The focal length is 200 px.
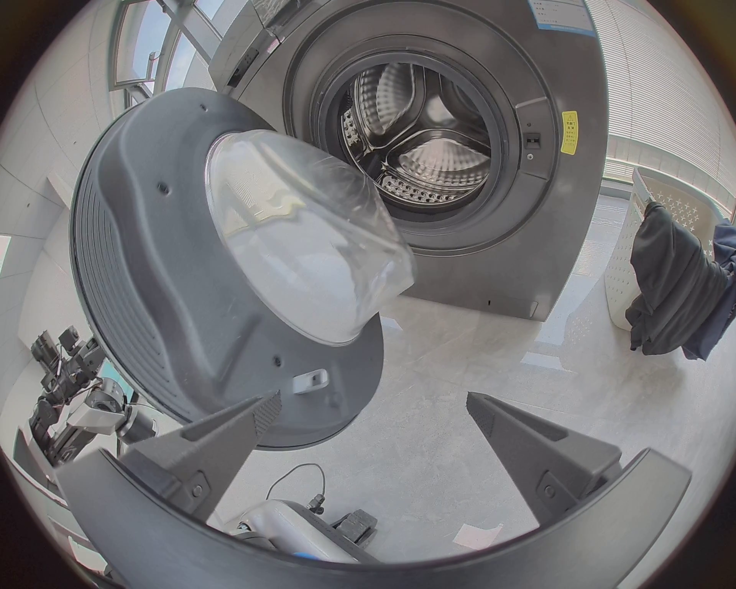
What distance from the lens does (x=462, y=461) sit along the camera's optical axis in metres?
0.356

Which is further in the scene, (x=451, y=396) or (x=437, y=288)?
(x=437, y=288)

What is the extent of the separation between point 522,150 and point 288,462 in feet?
3.091

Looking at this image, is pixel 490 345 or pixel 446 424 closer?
pixel 446 424

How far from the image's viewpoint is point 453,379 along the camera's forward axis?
0.481 m

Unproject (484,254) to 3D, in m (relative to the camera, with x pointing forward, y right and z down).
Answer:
(0.356, 0.228, -0.078)

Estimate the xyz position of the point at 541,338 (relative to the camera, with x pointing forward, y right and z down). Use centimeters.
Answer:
(42.3, 46.2, 11.8)

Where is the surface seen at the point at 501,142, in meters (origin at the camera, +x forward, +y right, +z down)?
(0.185, 0.169, -0.192)

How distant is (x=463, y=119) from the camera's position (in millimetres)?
364

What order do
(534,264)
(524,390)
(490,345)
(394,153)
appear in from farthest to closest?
(394,153)
(490,345)
(524,390)
(534,264)

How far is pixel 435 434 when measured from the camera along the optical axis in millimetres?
423

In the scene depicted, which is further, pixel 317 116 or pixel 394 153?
pixel 394 153

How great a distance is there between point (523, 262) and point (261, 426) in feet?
1.442

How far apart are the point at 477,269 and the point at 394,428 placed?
17.82 inches

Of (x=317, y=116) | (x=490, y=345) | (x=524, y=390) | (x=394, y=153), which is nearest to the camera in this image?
(x=317, y=116)

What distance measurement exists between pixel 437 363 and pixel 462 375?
79 millimetres

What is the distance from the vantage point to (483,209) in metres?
0.283

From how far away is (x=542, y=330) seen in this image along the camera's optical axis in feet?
1.411

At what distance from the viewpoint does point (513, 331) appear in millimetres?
472

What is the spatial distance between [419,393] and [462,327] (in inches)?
8.79

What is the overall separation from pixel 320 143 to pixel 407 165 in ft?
1.159

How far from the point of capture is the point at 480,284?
1.432 ft

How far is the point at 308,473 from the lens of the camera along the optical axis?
47.8 centimetres
